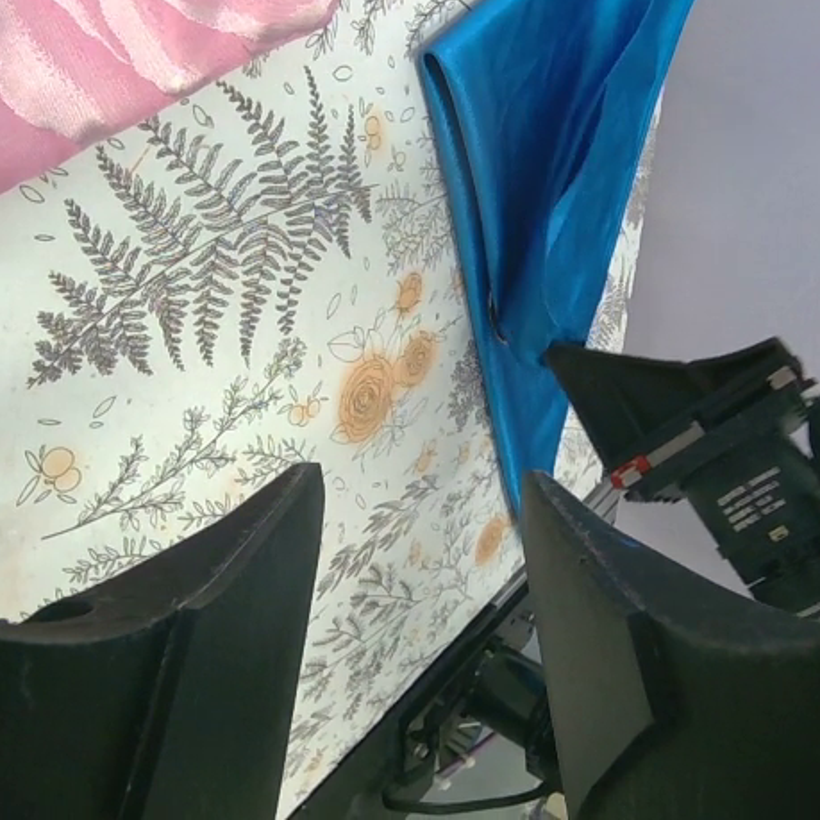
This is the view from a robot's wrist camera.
(1) How far to the side of the end effector does the blue cloth at (543,79) lie (millimetres)? No need to be exact.
Solution: 64 to the right
(2) find the forward offset of the blue cloth at (543,79) from the fingertips along the gripper's pointing direction
(Unit: millimetres) No need to be exact.
Solution: 294
